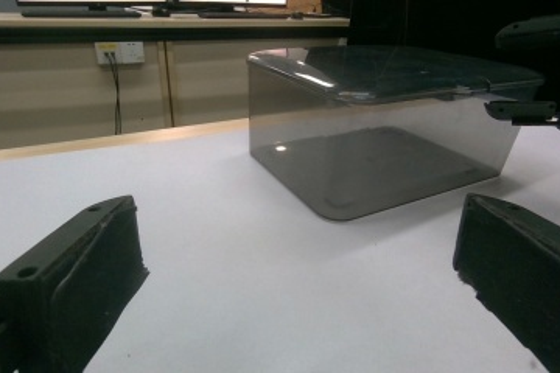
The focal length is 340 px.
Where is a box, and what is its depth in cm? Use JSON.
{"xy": [375, 135], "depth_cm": 23.5}
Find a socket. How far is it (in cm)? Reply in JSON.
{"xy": [126, 50], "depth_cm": 126.7}
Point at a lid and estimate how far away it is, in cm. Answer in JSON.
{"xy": [364, 73], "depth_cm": 25.9}
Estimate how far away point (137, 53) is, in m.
1.294
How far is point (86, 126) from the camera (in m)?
1.339
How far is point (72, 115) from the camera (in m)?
1.299
